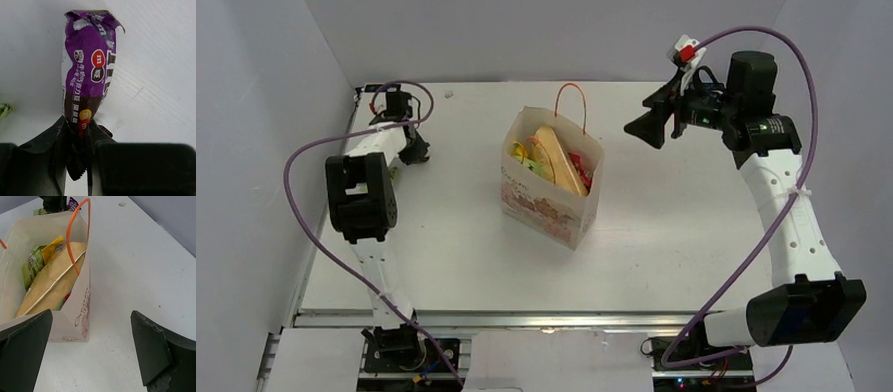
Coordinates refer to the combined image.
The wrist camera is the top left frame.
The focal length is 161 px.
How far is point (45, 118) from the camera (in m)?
0.15
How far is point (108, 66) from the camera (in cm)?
10.5
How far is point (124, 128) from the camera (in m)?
0.17
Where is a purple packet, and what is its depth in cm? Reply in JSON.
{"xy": [88, 77], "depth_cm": 9.9}
